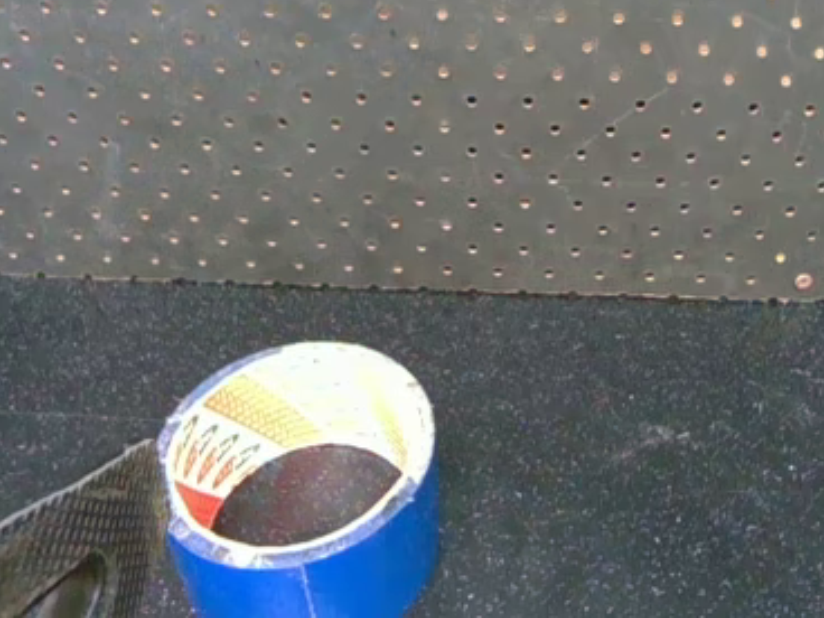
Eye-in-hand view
- sideways move to the pegboard at x=742, y=57: 9.8 centimeters right
- the tape roll at x=298, y=437 sideways correction: 8.5 centimeters left
- jaw tips to the tape roll at x=298, y=437 forward along the gripper's axis: 14.0 centimeters
